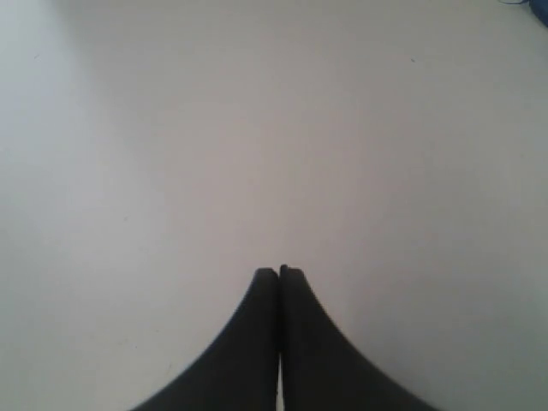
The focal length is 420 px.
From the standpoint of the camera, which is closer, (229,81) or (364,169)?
(364,169)

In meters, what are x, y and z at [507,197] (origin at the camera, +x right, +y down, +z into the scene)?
(0.147, 0.007, 0.266)

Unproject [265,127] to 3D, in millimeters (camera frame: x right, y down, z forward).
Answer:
(-6, -47, 332)

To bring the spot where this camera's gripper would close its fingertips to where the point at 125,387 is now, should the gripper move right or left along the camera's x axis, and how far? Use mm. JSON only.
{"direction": "left", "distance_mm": 72}

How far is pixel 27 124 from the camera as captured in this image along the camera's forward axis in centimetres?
35.3

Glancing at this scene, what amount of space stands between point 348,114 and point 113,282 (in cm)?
21.1

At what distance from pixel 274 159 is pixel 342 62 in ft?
0.460

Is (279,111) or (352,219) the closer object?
(352,219)

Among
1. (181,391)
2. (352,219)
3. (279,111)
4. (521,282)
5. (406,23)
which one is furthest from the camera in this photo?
(406,23)

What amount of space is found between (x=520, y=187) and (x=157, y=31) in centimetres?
37.5

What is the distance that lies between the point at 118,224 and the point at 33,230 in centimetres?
5.5

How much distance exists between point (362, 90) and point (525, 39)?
0.548 feet

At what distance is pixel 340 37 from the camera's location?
1.376 feet

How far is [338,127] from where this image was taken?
1.069 feet

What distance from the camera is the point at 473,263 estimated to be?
23.6 centimetres

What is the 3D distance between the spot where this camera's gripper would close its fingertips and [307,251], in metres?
0.131

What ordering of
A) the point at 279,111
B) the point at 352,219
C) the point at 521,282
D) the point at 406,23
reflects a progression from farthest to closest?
the point at 406,23, the point at 279,111, the point at 352,219, the point at 521,282

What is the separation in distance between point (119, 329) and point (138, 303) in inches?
0.62

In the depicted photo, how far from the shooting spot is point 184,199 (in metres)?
0.284

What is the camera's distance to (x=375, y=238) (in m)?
0.252

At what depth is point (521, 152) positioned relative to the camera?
0.292m

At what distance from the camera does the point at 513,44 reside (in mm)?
386

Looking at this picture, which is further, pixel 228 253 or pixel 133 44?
pixel 133 44

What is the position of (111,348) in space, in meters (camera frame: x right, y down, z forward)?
(-0.082, 0.083, 0.218)

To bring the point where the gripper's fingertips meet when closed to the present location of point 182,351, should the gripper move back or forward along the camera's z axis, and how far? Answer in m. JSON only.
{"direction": "forward", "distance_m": 0.094}

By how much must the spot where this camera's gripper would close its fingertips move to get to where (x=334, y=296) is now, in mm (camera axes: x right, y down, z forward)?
(32, 27, 108)

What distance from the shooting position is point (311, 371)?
7.0 cm
